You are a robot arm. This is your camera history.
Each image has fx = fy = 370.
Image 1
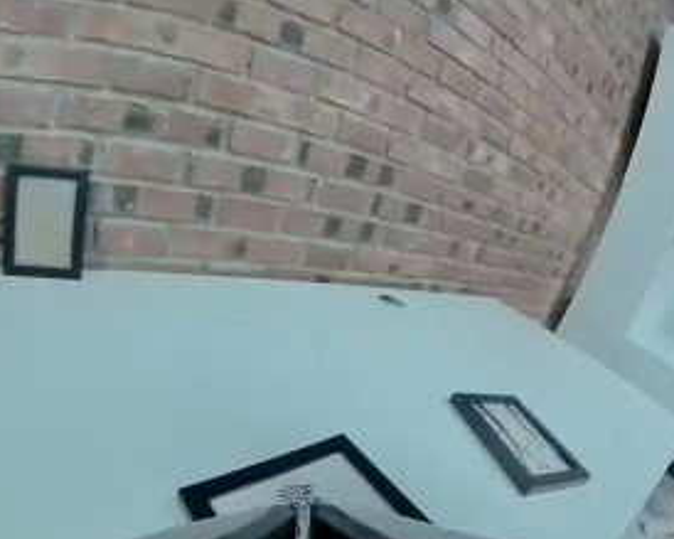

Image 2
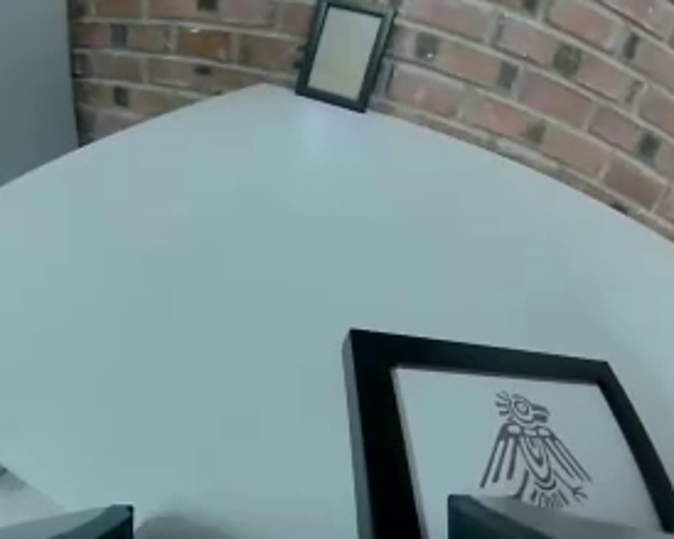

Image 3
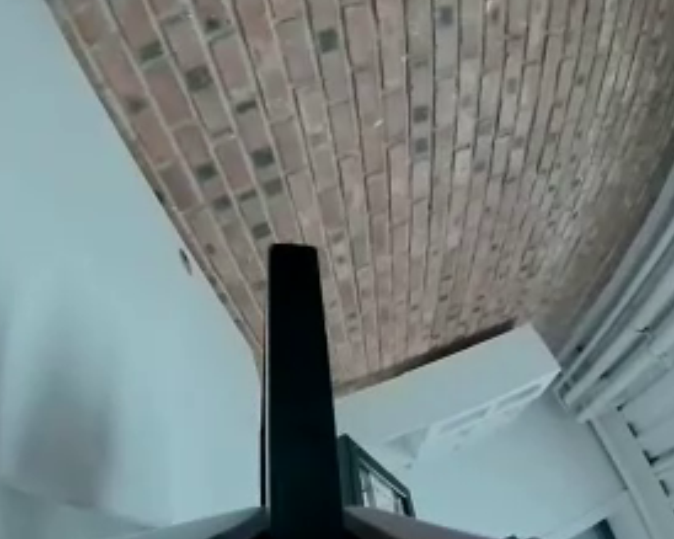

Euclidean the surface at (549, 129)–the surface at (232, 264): 0.926 metres.
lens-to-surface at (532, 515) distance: 2.085 metres.
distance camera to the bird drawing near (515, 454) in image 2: 0.140 metres.
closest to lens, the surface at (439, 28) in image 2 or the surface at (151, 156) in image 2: The surface at (151, 156) in image 2.
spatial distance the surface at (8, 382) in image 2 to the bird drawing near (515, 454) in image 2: 0.211 metres.
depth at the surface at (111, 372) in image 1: 0.303 metres.
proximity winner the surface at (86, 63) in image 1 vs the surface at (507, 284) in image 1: The surface at (86, 63) in image 1.
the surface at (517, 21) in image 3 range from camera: 0.706 metres.
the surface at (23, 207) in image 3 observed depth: 0.257 metres.
